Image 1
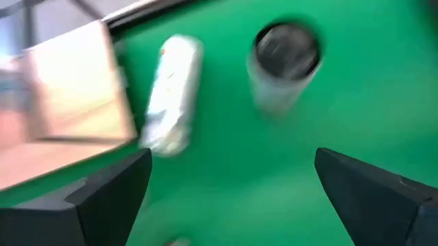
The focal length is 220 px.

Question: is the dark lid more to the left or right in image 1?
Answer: right

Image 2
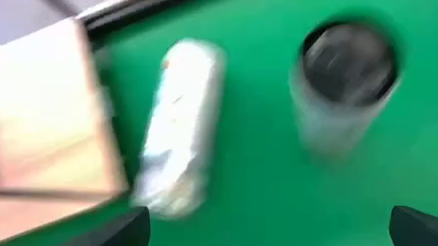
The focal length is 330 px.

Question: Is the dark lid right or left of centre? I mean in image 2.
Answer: right

